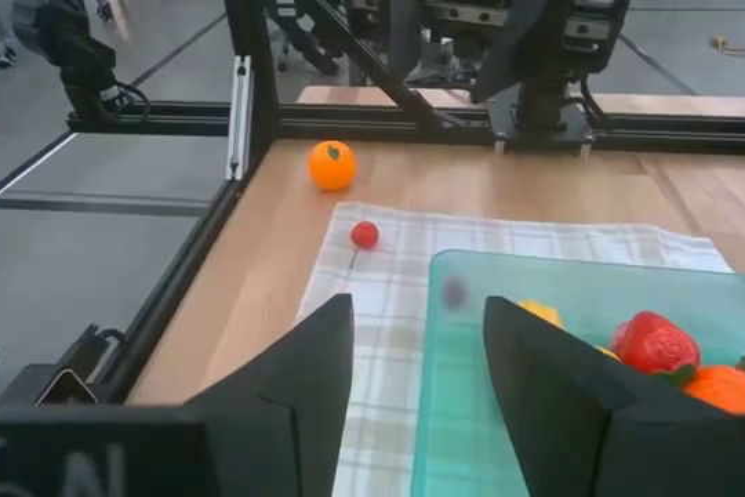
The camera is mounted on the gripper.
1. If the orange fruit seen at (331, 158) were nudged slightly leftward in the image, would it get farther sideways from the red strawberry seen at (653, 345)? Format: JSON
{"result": "yes"}
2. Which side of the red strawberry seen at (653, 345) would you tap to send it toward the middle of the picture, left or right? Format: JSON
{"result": "right"}
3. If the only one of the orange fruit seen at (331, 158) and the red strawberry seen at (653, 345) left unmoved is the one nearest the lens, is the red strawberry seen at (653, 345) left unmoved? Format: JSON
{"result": "yes"}
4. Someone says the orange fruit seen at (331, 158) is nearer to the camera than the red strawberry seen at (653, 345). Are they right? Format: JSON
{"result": "no"}
